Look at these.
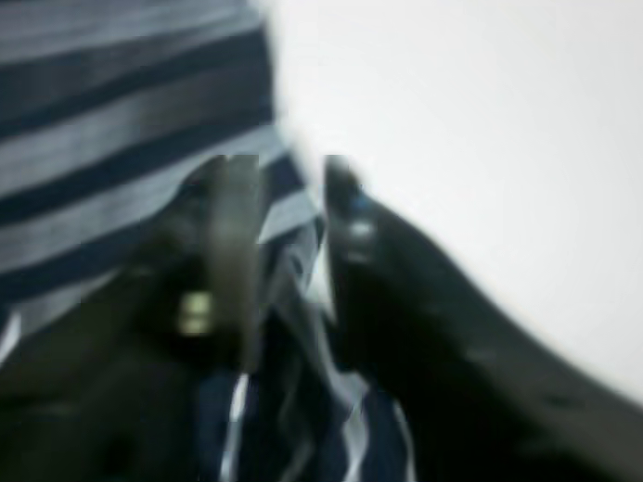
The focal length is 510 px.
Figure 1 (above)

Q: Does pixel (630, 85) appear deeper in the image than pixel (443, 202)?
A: yes
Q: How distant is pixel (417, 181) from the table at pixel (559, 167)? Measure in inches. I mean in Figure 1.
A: My estimate is 2.9 in.
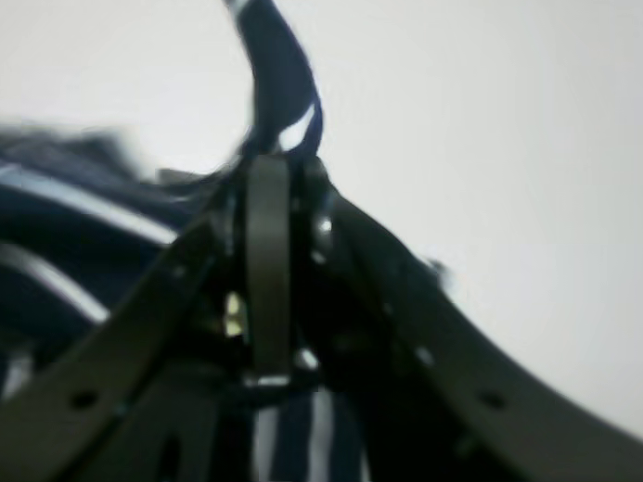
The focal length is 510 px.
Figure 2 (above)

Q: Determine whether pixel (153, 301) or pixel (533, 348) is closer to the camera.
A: Going with pixel (153, 301).
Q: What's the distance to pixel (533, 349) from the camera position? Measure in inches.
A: 11.2 in, roughly.
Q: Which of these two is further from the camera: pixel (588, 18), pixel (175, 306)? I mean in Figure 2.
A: Pixel (588, 18) is further away.
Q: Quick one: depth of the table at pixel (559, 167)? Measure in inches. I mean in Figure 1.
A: That's 9.3 in.
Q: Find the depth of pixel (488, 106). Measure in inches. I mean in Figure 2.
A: Its depth is about 12.0 in.
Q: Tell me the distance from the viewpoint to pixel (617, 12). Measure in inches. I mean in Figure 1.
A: That's 9.9 in.
